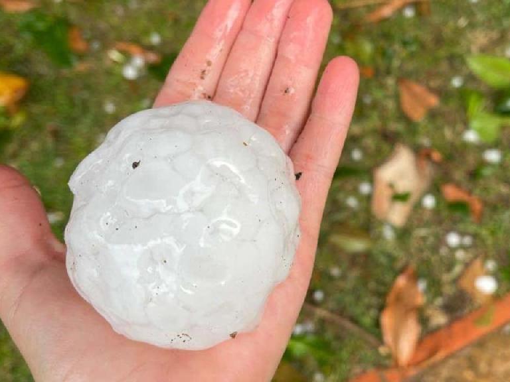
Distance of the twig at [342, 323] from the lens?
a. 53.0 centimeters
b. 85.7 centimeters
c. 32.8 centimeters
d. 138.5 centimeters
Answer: b.
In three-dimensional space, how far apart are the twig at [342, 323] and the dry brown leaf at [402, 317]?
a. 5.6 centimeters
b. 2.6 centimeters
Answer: a.
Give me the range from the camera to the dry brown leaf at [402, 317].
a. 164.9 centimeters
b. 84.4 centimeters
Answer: b.
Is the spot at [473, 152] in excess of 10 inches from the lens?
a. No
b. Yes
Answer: b.
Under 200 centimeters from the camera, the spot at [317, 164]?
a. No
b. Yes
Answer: b.
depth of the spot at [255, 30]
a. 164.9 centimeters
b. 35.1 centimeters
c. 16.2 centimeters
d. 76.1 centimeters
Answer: d.
